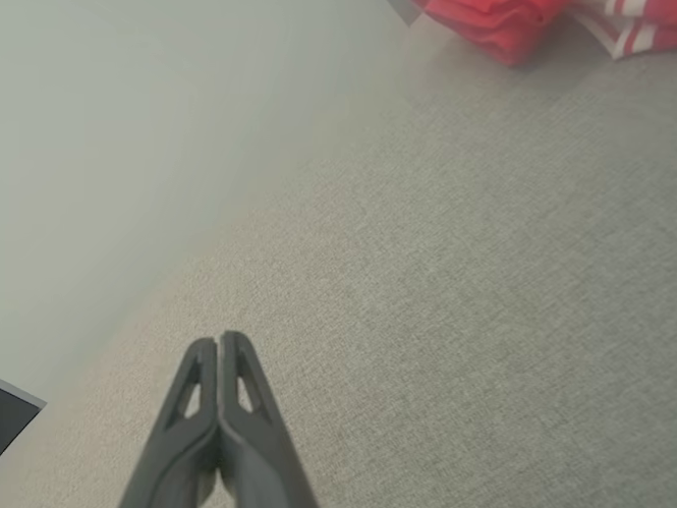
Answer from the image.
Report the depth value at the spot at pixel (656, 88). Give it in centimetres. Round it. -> It's roughly 24 cm from the lens.
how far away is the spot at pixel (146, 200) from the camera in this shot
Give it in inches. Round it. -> That's 31 in.
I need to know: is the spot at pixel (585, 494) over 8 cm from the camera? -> Yes.
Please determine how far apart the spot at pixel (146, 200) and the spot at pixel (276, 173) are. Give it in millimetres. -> Best guess: 404 mm.
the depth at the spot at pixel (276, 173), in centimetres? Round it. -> Close to 48 cm.
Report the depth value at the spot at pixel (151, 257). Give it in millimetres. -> Depth: 840 mm.
